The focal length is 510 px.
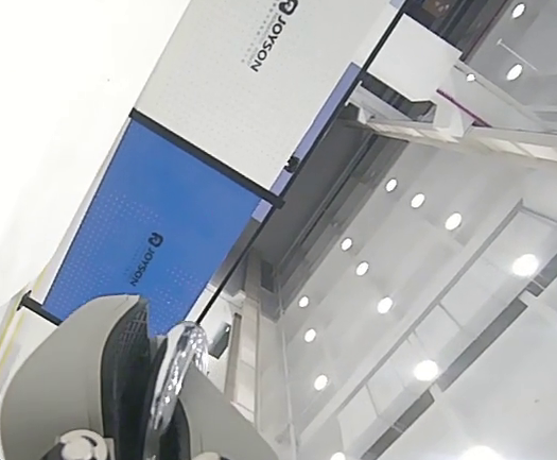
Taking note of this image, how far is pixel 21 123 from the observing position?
30.7 centimetres

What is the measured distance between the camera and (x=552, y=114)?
29.641ft

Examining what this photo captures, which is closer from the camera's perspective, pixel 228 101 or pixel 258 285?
pixel 228 101

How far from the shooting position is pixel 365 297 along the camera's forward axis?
32.978ft

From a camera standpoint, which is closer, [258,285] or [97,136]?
[97,136]

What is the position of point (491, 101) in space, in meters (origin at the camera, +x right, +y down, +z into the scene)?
(3.215, -1.899, 9.216)

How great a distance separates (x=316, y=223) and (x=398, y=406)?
16.020 ft

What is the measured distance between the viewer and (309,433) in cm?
859.3

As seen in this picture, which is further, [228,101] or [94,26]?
[228,101]

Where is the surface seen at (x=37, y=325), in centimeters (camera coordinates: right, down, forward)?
(-187.1, 70.5, 369.9)

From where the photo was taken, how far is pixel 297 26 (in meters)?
3.06

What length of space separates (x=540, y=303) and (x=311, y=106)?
6456 mm

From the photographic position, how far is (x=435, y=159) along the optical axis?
1059.9cm

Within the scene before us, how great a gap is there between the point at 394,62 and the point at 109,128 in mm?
9066

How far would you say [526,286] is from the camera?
27.824ft

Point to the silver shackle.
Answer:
[176,377]

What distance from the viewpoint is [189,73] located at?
10.258 feet

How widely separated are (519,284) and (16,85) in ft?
29.81
